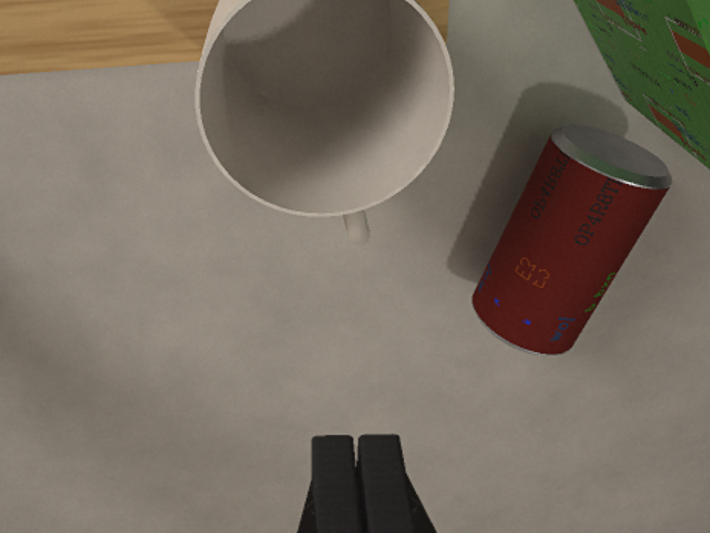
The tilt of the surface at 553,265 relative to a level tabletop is 33 degrees.
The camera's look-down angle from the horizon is 54 degrees.
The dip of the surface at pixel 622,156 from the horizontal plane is 90 degrees.
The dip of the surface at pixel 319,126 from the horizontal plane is 86 degrees.
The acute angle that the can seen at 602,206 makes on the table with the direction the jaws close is 75 degrees.
